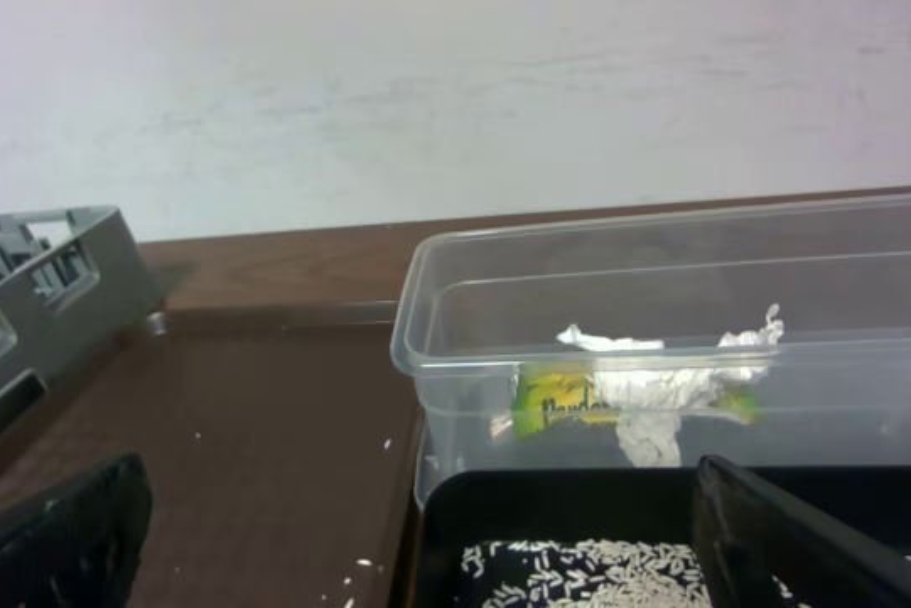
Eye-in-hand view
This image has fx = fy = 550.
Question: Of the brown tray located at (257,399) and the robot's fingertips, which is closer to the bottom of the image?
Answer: the robot's fingertips

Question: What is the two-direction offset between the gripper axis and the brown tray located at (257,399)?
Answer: left by 11.2 cm, down by 15.4 cm

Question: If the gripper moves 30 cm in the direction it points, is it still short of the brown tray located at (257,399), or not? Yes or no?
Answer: no

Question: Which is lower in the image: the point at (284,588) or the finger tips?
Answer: the point at (284,588)

